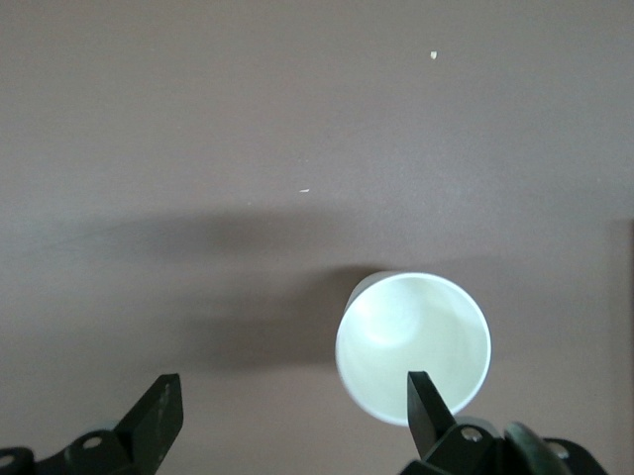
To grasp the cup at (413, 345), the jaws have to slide right.
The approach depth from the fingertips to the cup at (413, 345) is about 9.3 cm.
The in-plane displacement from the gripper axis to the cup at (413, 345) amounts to 7.6 cm right and 2.4 cm down.
